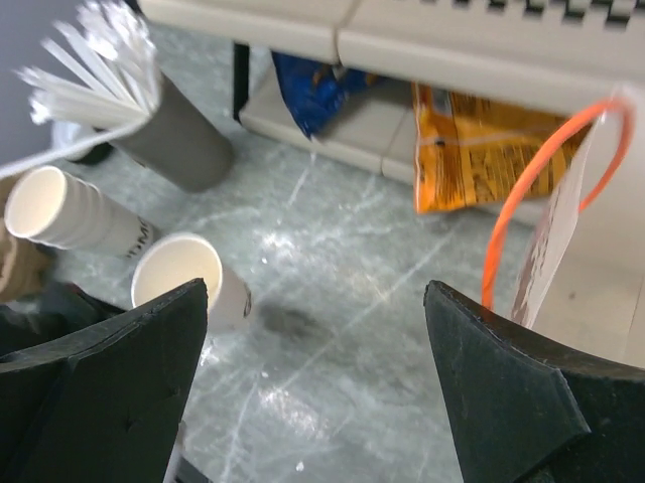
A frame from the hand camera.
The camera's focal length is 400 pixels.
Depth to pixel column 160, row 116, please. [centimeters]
45.1 centimeters

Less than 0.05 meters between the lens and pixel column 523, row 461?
nope

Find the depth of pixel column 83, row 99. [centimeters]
43.0 centimeters

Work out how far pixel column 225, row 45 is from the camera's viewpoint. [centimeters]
66.5 centimeters

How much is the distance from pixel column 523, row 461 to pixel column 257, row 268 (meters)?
0.465 meters

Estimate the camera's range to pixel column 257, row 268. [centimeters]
52.0 centimeters

